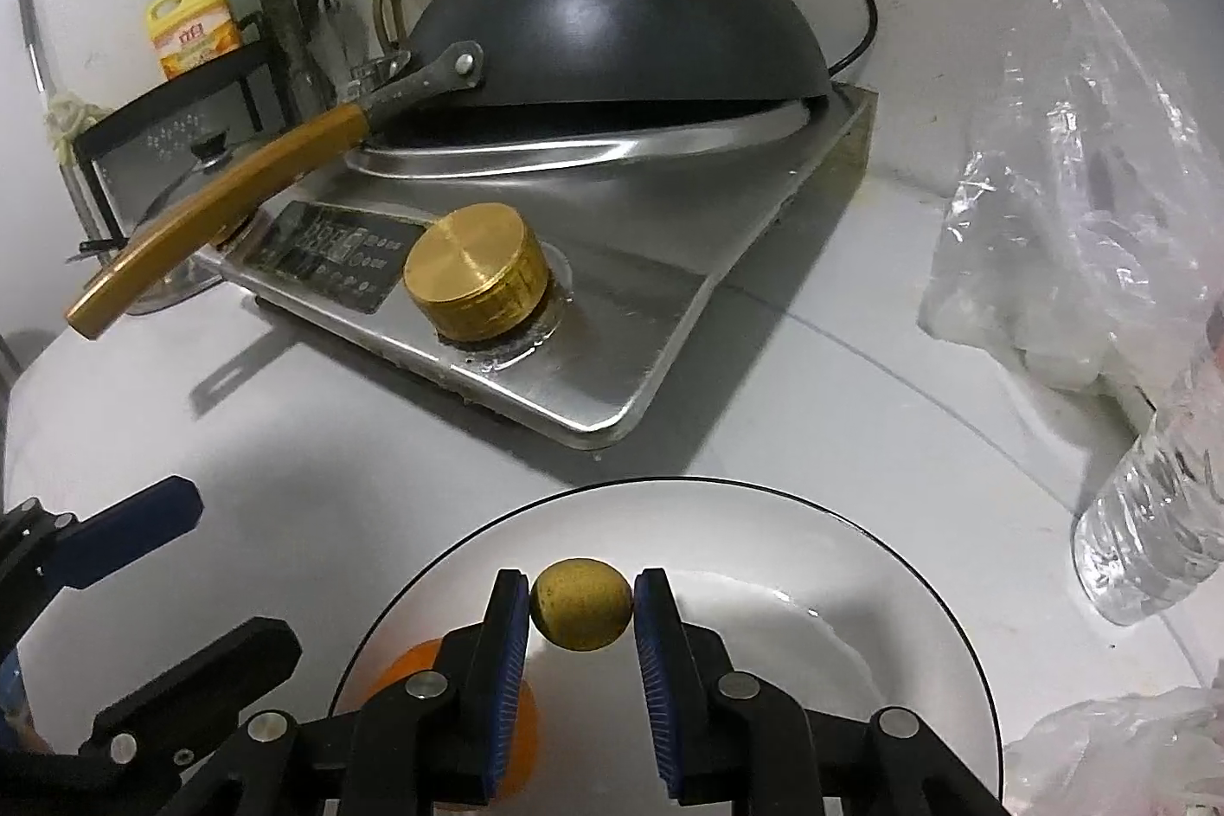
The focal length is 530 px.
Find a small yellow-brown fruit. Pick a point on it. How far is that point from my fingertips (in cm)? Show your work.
Where the fingertips would meet: pixel (584, 590), depth ≈ 12.9 cm
Small yellow-brown fruit: pixel (581, 603), depth ≈ 11.8 cm
Ahead = object depth − fingertip depth = 11.8 − 12.9 = -1.1 cm
Right of the fingertips ≈ -0.1 cm
Down from the fingertips ≈ 0.0 cm
Total distance = √(ahead² + right² + down²) = √((-1.1)² + (-0.1)² + 0.0²) = 1.1 cm
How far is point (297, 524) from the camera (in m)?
0.197
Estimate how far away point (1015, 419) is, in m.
0.194
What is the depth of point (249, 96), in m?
0.705
